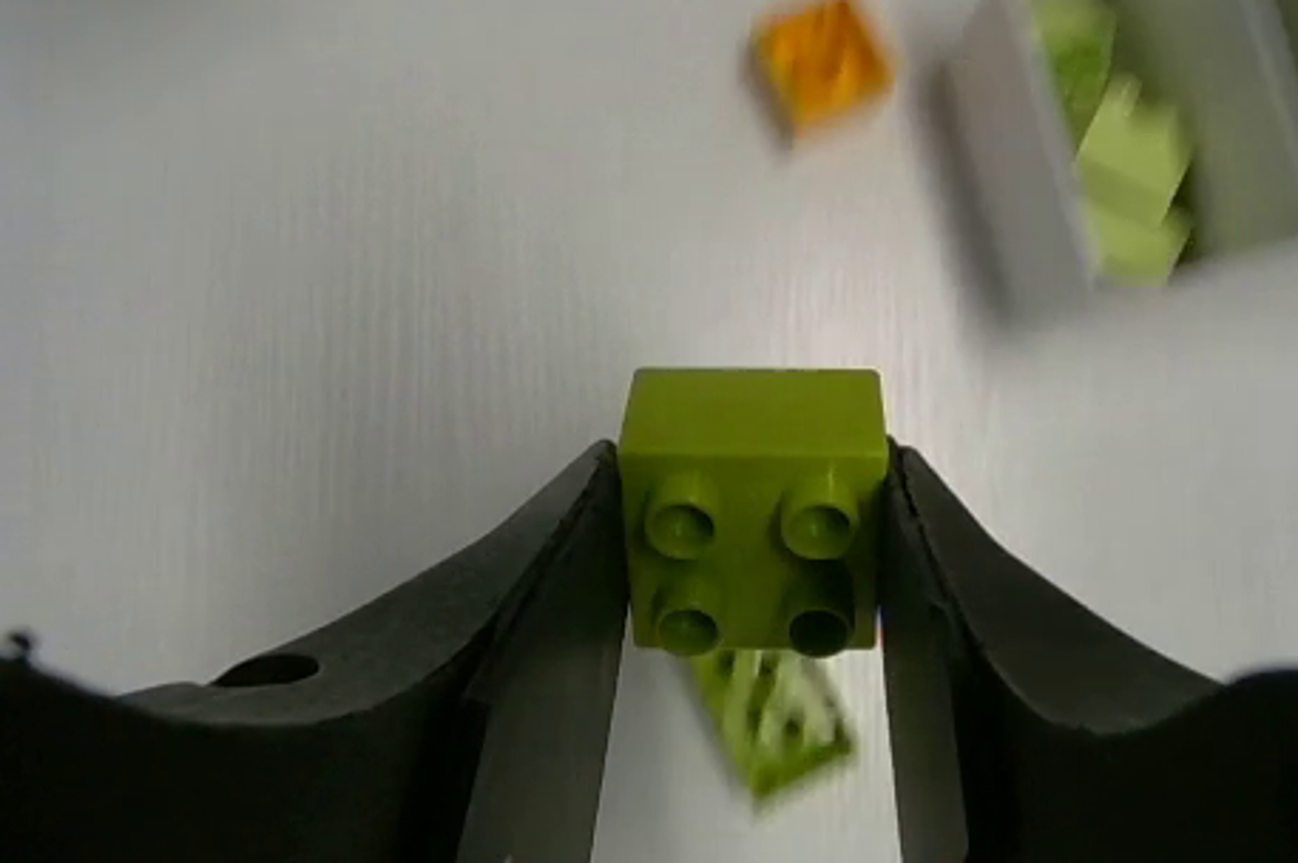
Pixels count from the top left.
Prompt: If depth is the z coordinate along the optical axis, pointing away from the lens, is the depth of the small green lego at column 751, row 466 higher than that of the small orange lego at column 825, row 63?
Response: no

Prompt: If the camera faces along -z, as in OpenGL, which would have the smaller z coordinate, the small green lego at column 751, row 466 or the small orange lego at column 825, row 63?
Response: the small orange lego

